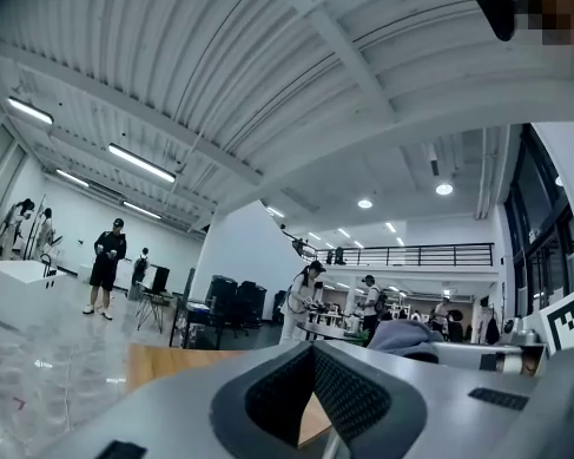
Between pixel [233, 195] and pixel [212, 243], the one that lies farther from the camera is pixel [212, 243].
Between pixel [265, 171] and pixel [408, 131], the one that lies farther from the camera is pixel [265, 171].
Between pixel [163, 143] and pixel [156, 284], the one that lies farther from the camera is pixel [156, 284].
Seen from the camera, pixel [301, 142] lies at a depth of 7 feet.
